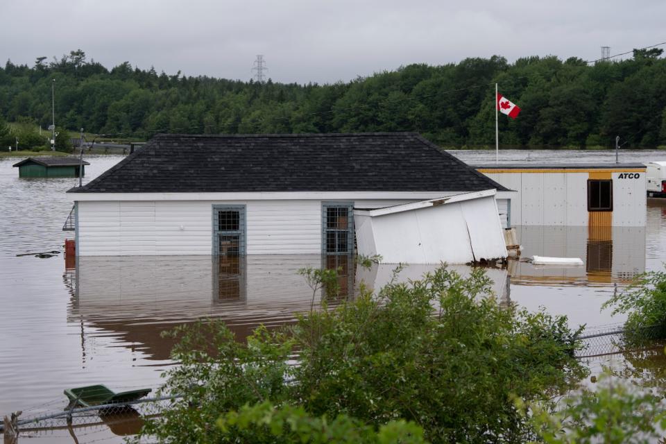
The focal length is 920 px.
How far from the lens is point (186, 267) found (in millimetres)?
26812

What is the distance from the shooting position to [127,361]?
15570 millimetres

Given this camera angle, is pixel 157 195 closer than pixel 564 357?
No

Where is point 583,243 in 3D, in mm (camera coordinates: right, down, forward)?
(8867, 750, 32625)

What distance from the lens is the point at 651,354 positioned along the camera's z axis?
639 inches

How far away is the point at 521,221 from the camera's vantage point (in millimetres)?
37875

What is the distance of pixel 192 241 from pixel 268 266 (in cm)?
324

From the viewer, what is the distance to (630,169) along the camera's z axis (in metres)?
36.1

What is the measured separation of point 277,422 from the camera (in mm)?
5594

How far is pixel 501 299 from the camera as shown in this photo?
70.1 ft

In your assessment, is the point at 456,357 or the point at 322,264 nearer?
the point at 456,357

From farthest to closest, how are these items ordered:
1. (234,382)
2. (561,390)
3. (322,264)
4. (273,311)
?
(322,264) → (273,311) → (561,390) → (234,382)

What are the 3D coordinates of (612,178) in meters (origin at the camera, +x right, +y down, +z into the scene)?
(11.06, -1.71, 36.34)

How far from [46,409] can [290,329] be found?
17.9 ft

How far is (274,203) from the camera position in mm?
29219

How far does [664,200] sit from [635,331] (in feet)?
131

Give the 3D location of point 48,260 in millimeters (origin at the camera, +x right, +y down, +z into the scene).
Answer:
(-9083, 1231, 29422)

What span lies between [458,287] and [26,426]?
20.4 ft

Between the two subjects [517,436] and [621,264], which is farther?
[621,264]

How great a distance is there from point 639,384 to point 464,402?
20.0 feet

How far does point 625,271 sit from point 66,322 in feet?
50.8

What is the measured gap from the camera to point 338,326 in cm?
892

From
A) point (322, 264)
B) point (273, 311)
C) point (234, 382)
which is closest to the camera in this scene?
point (234, 382)
